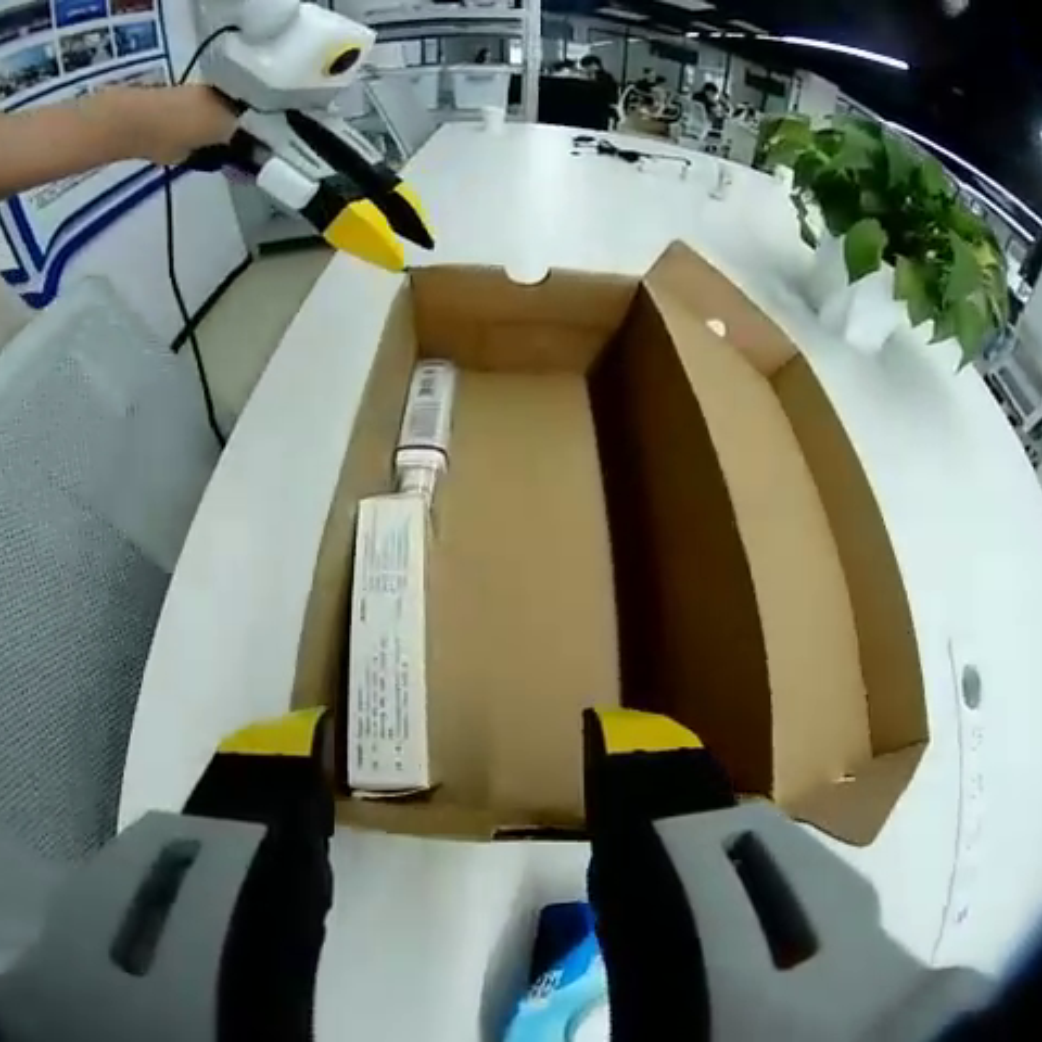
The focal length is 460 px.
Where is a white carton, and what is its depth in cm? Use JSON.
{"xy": [385, 717], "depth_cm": 14.3}
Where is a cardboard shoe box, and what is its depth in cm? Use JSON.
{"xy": [661, 541], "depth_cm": 21.6}
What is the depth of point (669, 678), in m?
0.18
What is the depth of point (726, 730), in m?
0.13
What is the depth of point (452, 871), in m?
0.16
